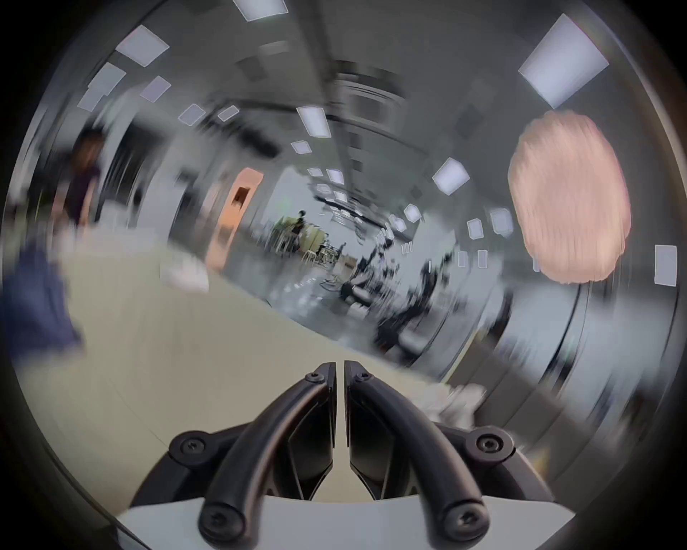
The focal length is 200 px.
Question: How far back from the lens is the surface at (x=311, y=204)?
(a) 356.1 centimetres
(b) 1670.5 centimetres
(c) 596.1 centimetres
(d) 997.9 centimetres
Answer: (a) 356.1 centimetres

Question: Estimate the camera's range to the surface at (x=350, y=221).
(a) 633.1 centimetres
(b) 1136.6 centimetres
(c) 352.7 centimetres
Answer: (c) 352.7 centimetres

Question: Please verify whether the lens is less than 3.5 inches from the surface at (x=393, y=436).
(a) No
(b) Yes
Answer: (b) Yes

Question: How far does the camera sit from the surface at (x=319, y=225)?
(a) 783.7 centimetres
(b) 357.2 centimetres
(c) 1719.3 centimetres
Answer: (b) 357.2 centimetres

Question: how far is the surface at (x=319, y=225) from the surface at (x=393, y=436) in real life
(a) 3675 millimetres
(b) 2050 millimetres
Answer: (a) 3675 millimetres

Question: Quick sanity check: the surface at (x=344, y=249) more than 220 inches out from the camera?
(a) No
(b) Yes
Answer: (a) No

